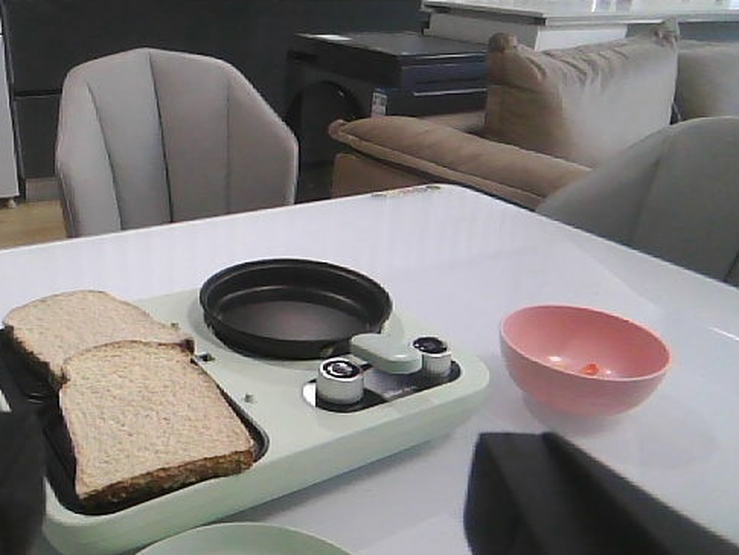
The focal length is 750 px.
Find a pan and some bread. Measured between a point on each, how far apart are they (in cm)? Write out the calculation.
Pan: at (279, 308), depth ≈ 67.2 cm
Bread: at (154, 429), depth ≈ 46.4 cm
Gap across the image ≈ 11.0 cm
Depth gap = 67.2 − 46.4 = 20.8 cm
Straight-line distance = √(gap across the image² + depth gap²) = √(11.0² + 20.8²) = 23.5 cm
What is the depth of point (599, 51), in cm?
211.2
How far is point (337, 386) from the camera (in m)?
0.516
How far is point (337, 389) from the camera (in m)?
0.517
